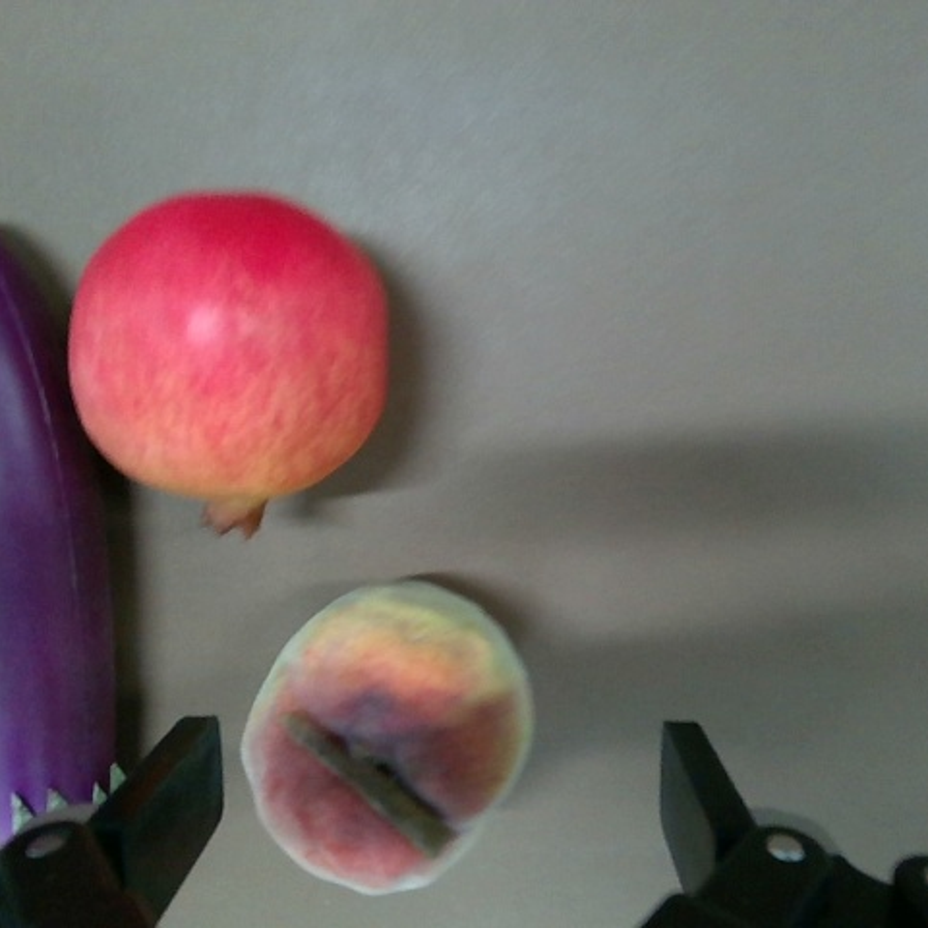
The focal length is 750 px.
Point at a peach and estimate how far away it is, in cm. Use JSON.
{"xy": [387, 735], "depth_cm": 18.0}
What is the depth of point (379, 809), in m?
0.179
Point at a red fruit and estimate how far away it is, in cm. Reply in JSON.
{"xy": [229, 352], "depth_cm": 15.6}
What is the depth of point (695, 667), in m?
0.233
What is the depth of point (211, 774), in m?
0.146
